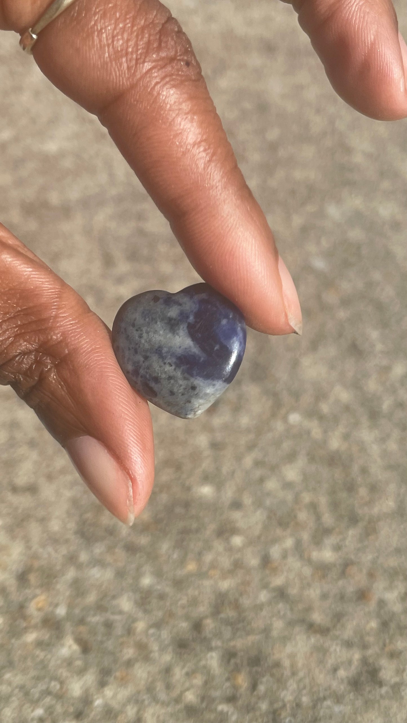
Would the blue sodalite heart go between two walls 4 cm apart? (yes/no) yes
what depth is the blue sodalite heart at I'd say 15.3 cm.
